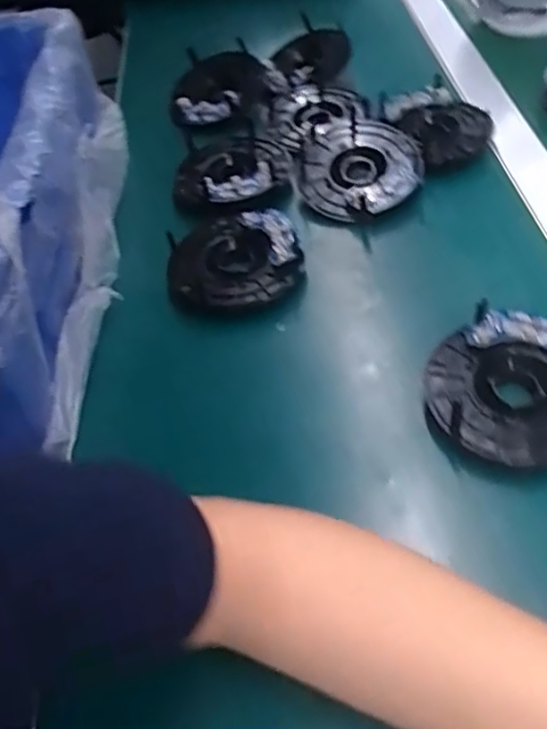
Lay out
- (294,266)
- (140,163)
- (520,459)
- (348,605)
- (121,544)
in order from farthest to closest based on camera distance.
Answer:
(140,163) > (294,266) > (520,459) > (121,544) > (348,605)

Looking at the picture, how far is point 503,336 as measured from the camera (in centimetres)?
39.4

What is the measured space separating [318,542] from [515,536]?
171 millimetres

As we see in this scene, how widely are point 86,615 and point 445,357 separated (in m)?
0.25

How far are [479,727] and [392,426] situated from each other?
0.19 metres

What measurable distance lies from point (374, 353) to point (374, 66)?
0.68 m

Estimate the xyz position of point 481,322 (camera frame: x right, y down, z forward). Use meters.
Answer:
(0.130, -0.027, 0.399)

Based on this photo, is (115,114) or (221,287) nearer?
(221,287)

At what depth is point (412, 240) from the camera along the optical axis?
497 mm

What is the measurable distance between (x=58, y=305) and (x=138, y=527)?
0.22 m

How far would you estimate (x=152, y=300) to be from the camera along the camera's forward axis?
1.552ft

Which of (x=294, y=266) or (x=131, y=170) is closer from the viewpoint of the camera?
(x=294, y=266)

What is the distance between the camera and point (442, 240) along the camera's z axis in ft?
1.62

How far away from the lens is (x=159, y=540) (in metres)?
0.30

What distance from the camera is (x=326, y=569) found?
259mm

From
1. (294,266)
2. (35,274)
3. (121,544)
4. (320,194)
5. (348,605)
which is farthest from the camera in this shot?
(320,194)

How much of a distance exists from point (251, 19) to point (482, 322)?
60.4cm

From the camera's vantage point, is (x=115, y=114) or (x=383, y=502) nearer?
(x=383, y=502)

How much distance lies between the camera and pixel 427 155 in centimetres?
52.1

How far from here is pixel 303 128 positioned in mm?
561

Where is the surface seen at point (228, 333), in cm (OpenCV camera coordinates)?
(-3.2, -2.2, 44.7)

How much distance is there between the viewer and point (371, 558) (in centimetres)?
26.0

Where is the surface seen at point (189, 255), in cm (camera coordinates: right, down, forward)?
(-6.4, -8.3, 48.5)
